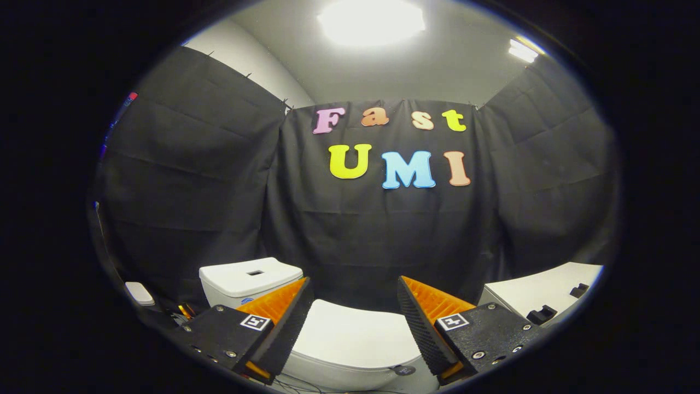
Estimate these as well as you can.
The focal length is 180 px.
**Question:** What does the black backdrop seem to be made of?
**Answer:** Fabric

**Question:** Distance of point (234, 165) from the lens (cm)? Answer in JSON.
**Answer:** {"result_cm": 102.6}

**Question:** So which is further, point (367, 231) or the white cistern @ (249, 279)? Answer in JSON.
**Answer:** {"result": "point (367, 231)"}

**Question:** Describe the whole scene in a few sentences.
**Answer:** A fisheye view shows a space lined with dark curtains, with colourful letters spelling "Fast UMI" on the back one. Two black and orange gripper fingers reach in from the bottom, in front of white objects that look like a toilet and its cistern. Another white surface with small black items on it is at the right.

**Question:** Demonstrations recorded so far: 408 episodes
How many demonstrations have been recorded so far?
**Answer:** 408 episodes

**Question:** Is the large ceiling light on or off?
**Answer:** The large ceiling light is on.

